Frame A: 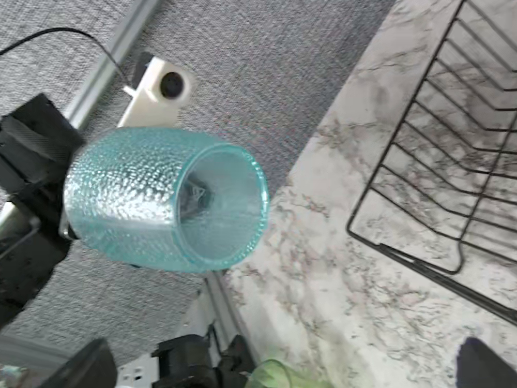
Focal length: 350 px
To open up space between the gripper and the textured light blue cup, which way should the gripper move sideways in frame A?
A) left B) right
B
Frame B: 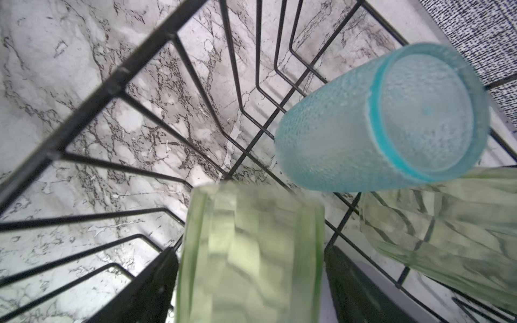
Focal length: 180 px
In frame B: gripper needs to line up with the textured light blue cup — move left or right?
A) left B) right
B
